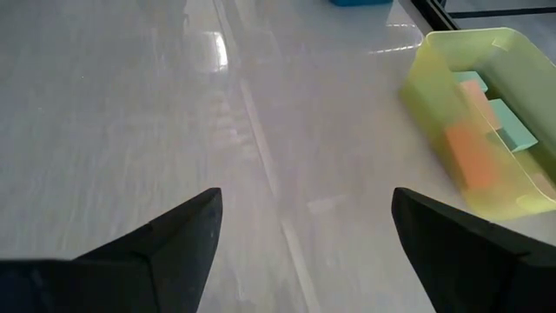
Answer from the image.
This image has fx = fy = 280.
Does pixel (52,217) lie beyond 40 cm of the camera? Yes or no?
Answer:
no
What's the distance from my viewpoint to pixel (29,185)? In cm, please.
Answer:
The camera is 21.7 cm from pixel (29,185).
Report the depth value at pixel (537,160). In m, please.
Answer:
Approximately 0.296 m.
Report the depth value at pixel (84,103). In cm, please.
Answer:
Roughly 26.1 cm.
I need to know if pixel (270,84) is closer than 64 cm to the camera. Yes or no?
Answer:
yes
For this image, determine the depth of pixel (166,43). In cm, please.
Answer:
It's roughly 31.6 cm from the lens.
